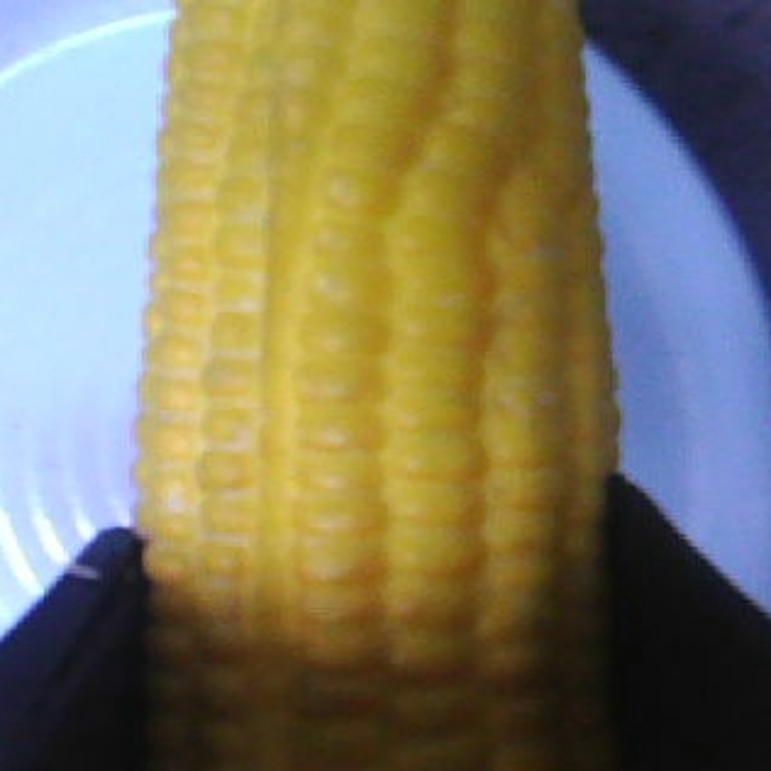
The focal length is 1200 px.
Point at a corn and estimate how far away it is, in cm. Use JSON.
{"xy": [381, 420], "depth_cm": 9.1}
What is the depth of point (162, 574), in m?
0.094
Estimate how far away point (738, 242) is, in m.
0.186
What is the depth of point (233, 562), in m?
0.091
